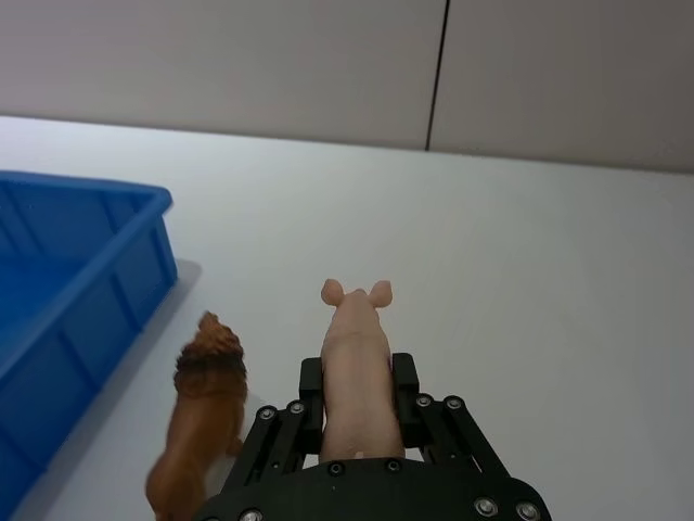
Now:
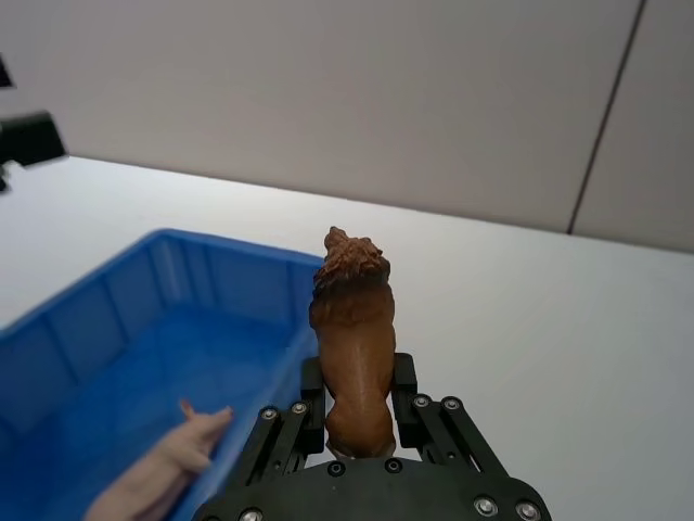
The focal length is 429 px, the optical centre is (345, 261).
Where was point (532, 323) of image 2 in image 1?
[377, 236]
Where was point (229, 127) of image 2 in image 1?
[57, 58]
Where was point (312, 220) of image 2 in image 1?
[163, 157]
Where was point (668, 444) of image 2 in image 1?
[482, 326]
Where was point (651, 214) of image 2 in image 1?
[495, 125]
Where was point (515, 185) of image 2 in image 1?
[370, 105]
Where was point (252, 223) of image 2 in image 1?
[94, 164]
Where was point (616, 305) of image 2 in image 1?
[457, 212]
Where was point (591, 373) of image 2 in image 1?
[426, 275]
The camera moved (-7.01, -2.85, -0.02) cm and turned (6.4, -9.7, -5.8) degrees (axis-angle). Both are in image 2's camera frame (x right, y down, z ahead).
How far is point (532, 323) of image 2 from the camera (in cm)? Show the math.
Same point in image 1: (377, 236)
Lens distortion: small
Without the rotation = (377, 236) rotated by (-6.4, 9.7, 5.8) degrees = (452, 291)
Disparity in x = 452 − 532 = -80 px
Pixels from centre = 452 − 345 = 107 px
Depth = (focal length × move right − pixels from centre × move ahead) / disparity = (429 × (-7.01) − 107 × (-0.02)) / (-80) = (-3007.29 − (-2.14)) / (-80) = -3005.15 / (-80) = 37.6 cm
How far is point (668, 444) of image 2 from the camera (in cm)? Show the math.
Same point in image 1: (482, 326)
Lens distortion: small
Without the rotation = (482, 326) rotated by (-6.4, 9.7, 5.8) degrees = (562, 402)
Disparity in x = 562 − 668 = -106 px
Pixels from centre = 562 − 345 = 217 px
Depth = (focal length × move right − pixels from centre × move ahead) / disparity = (429 × (-7.01) − 217 × (-0.02)) / (-106) = (-3007.29 − (-4.34)) / (-106) = -3002.95 / (-106) = 28.3 cm
